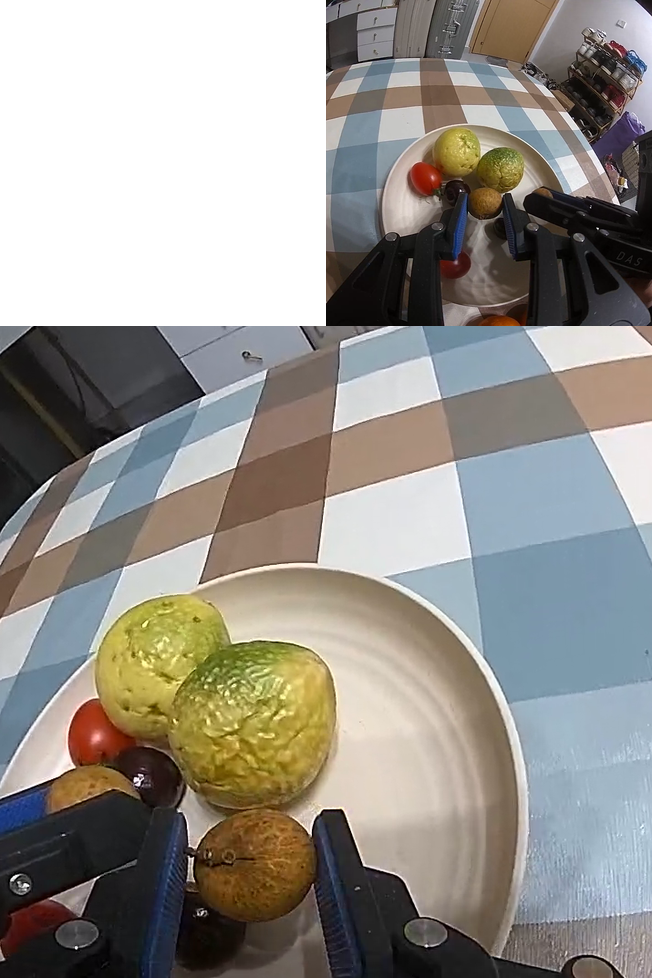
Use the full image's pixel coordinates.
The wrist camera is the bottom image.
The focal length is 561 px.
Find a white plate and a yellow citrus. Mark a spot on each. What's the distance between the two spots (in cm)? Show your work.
White plate: at (459, 720), depth ≈ 15.4 cm
Yellow citrus: at (158, 665), depth ≈ 18.6 cm
Gap across the image ≈ 9.3 cm
Depth gap = 18.6 − 15.4 = 3.2 cm
Distance = √(gap across the image² + depth gap²) = √(9.3² + 3.2²) = 9.8 cm
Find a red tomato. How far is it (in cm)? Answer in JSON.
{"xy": [98, 734], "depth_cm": 21.2}
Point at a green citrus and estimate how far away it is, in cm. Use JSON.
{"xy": [254, 725], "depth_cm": 15.0}
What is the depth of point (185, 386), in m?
1.849
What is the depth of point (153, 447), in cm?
46.0
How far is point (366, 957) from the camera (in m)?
0.075
